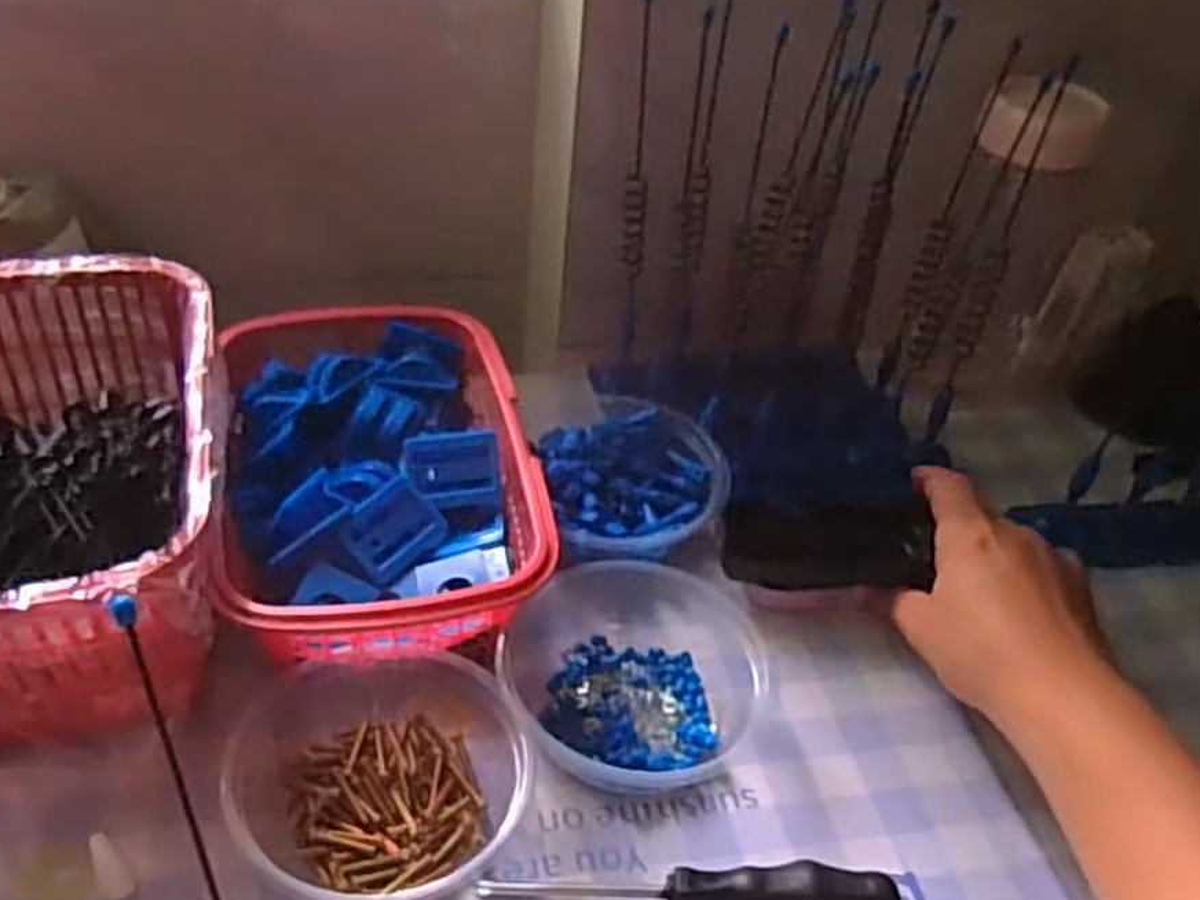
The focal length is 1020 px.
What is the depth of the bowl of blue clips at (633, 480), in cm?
53.5
